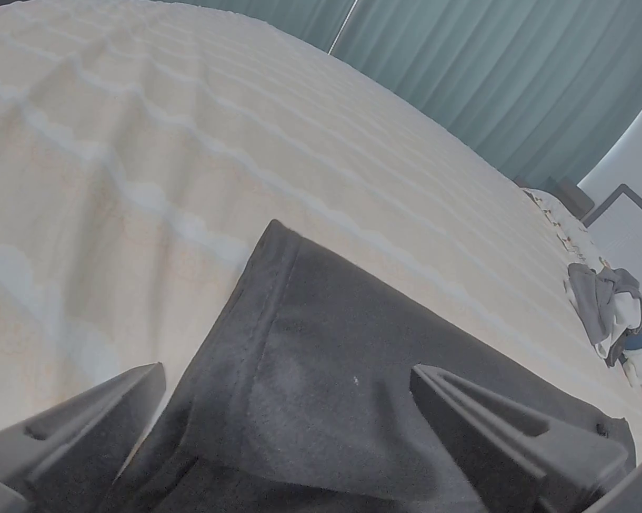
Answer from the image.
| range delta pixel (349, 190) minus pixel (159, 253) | 12.3 cm |
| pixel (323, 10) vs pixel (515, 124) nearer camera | pixel (323, 10) |
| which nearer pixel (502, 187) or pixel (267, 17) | pixel (502, 187) |
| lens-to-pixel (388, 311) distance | 15.5 cm |
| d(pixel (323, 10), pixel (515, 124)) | 122.7 cm |
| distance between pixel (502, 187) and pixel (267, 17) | 145.2 cm |
